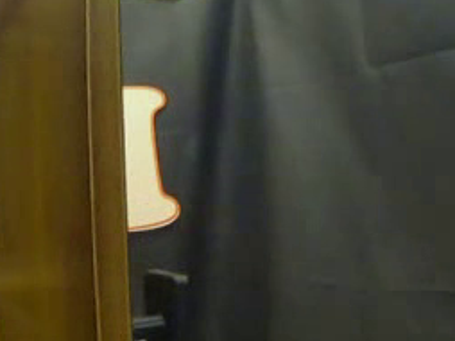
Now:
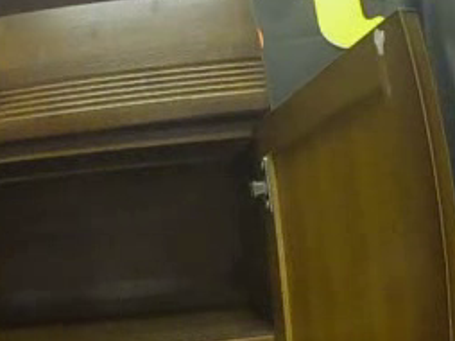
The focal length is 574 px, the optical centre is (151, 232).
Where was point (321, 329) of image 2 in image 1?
[5, 273]
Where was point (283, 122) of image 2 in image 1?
out of view
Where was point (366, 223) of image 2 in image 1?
[30, 116]
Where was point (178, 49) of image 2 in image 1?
out of view
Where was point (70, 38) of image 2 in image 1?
out of view
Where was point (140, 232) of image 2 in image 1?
out of view
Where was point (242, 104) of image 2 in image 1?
out of view
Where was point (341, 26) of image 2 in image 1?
out of view
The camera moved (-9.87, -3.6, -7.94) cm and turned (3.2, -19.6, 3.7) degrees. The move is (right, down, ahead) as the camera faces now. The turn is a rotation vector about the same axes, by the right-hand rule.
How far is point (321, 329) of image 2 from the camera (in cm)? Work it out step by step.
Match in image 1: (5, 273)
Lens distortion: too large to triangulate
Depth ≈ 42.5 cm
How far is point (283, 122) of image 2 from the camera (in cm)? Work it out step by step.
Match in image 1: out of view, so can't triangulate
Depth ≈ 43.6 cm
